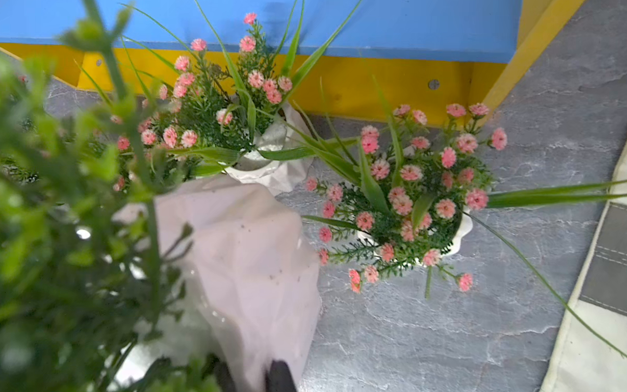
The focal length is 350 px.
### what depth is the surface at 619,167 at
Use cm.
33.1

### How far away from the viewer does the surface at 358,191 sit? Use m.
0.242

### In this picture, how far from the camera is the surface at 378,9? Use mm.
231

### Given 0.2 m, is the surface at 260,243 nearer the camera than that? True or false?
True.

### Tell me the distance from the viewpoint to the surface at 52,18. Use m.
0.285

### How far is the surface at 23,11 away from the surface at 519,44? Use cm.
41.4

